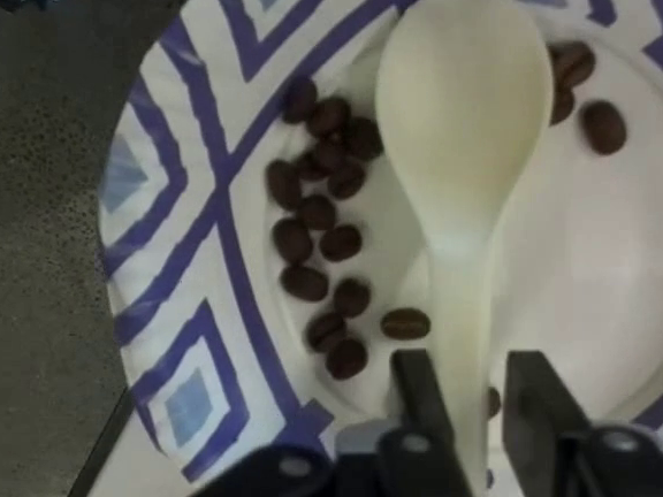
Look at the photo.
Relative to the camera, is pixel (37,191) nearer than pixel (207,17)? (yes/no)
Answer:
no
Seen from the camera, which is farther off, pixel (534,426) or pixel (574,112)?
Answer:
pixel (574,112)
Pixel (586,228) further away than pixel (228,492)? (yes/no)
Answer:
yes
